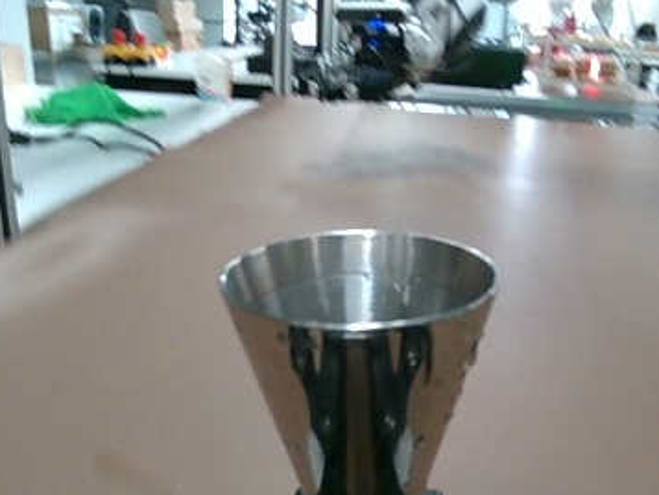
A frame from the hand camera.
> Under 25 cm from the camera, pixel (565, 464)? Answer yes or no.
no
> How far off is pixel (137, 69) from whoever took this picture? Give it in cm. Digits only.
237.7
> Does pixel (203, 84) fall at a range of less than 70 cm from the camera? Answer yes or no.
no
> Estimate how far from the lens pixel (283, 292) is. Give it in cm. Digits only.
13.2
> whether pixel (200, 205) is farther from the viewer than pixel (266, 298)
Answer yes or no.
yes
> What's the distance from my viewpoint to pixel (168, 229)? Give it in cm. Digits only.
70.1
